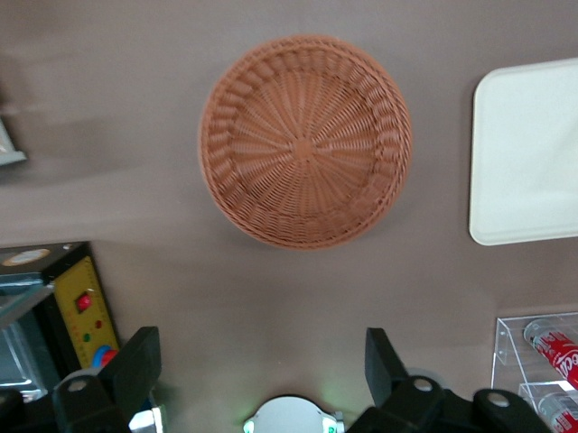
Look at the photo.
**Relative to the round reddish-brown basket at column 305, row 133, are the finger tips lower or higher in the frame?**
lower

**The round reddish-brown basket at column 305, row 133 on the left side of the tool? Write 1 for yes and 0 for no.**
0

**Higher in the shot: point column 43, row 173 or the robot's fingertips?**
point column 43, row 173

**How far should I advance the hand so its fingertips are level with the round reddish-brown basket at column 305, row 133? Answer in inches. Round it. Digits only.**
15

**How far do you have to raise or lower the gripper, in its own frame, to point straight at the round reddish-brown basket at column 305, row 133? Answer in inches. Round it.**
up: 5

